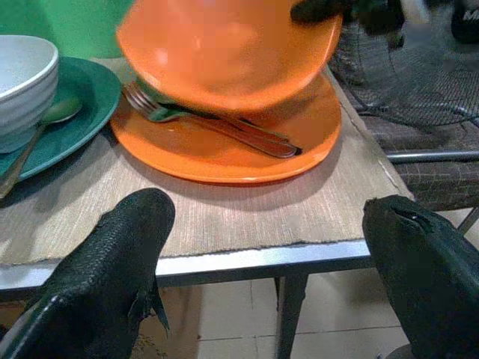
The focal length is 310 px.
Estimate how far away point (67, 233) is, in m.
0.21
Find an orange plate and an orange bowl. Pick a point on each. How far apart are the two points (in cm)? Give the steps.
Orange plate: pixel (188, 151), depth ≈ 26.3 cm
Orange bowl: pixel (228, 55), depth ≈ 32.7 cm
Gap across the image ≈ 11.3 cm
Depth gap = 32.7 − 26.3 = 6.4 cm
Straight-line distance = √(gap across the image² + depth gap²) = √(11.3² + 6.4²) = 13.0 cm
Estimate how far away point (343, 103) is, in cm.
31.8
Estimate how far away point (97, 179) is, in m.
0.25
